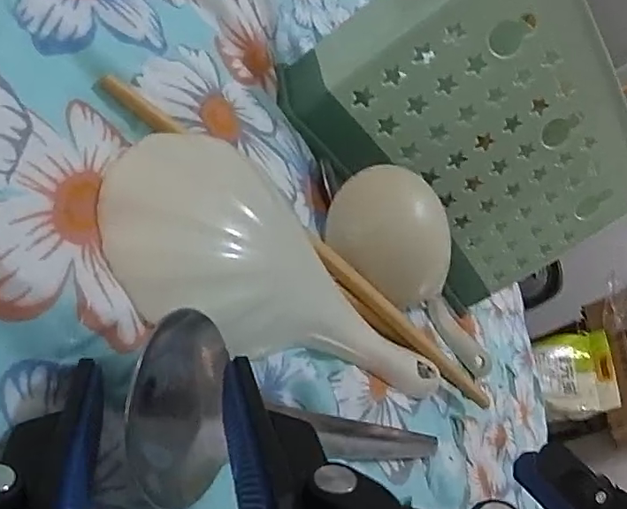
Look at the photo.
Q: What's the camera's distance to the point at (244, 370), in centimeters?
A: 11.0 cm
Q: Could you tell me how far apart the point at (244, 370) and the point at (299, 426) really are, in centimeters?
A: 1.8 cm
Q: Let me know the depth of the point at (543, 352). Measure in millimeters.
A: 1623 mm
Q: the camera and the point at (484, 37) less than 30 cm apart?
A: yes
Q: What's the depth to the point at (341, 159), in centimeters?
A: 24.1 cm
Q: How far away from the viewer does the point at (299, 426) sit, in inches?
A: 3.9 in
